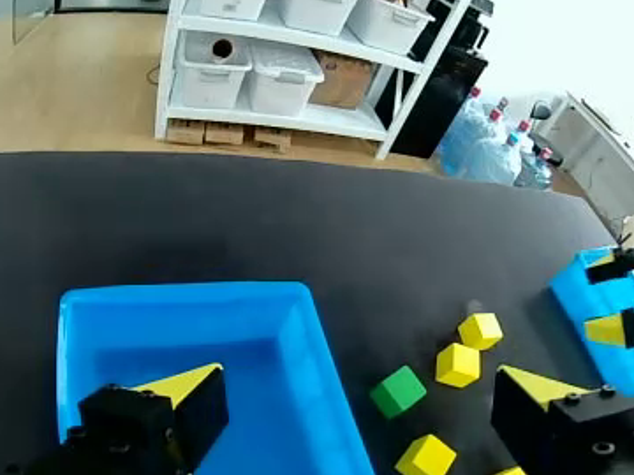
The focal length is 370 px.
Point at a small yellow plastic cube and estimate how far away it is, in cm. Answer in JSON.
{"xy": [457, 365], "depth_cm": 30.8}
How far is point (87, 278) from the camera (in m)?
0.25
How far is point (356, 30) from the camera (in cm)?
142.7
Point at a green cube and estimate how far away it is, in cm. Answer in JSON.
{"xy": [402, 387], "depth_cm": 27.6}
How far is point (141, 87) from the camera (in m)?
1.57
